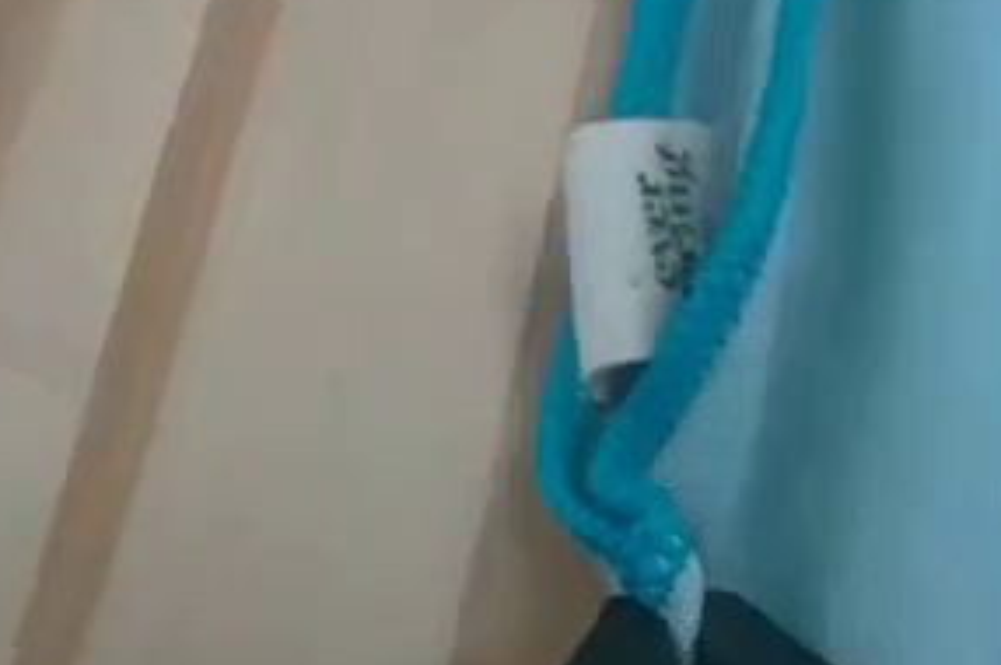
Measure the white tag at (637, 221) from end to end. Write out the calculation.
Physical size ≈ 2.6 cm
Opposite edges: (637, 120), (637, 369)
Size in pixels = 369 − 120 = 249 px
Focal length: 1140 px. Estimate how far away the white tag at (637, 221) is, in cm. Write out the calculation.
Depth = focal length × physical size ÷ size in pixels = 1140 × 2.6 ÷ 249 = 11.9 cm
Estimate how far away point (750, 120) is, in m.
0.127
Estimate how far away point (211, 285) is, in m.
0.123
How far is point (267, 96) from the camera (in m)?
0.128
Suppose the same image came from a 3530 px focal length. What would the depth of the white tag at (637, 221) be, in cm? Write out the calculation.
Depth = focal length × physical size ÷ size in pixels = 3530 × 2.6 ÷ 249 = 36.9 cm
